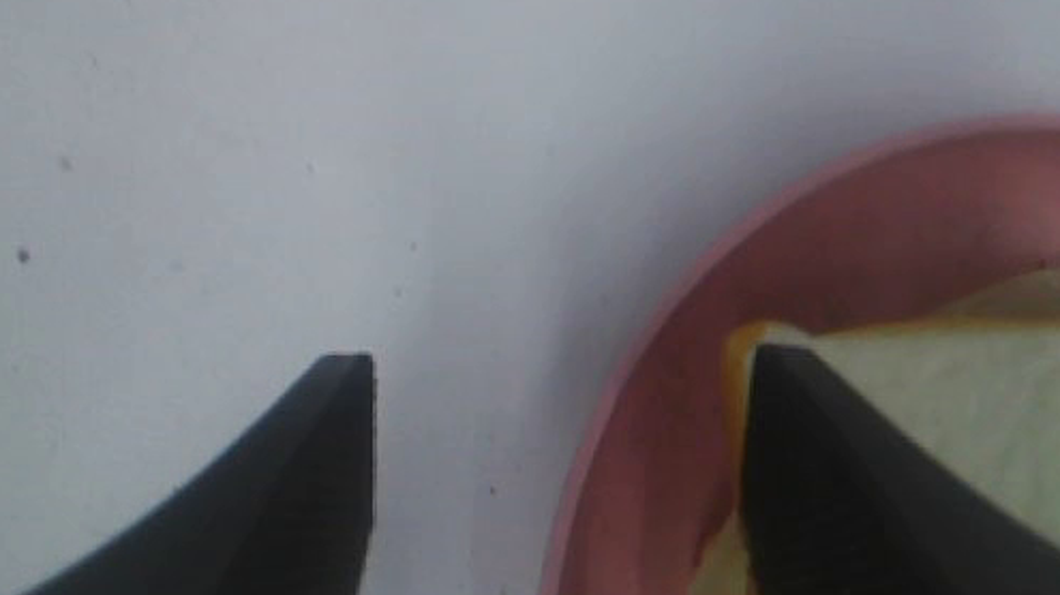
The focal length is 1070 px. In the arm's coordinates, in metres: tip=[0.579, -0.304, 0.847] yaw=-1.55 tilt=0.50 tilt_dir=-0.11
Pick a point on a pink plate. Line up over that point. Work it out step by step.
Pink plate: pixel (932, 217)
Going straight down, the gripper lands at: (511, 362)
Offset right in the picture ≈ 0.081 m
Offset up in the picture ≈ 0.029 m
Picture right, in the arm's axes = (cos(yaw), sin(yaw)) = (cos(-1.55), sin(-1.55)) = (0.021, -1.000)
Picture up, in the arm's axes = (-sin(yaw), cos(yaw)) = (1.000, 0.021)
Move = offset right × picture right + offset up × picture up = 0.081 × (0.021, -1.000) + 0.029 × (1.000, 0.021) = (0.031, -0.080) m
Goal = tip + move = (0.579, -0.304) + (0.031, -0.080) = (0.610, -0.384) m
Length of the move = √(0.031² + (-0.080)²) = 0.086 m
Lined up to begin with (within 0.02 m)? 0.086 ≥ 0.02, so no
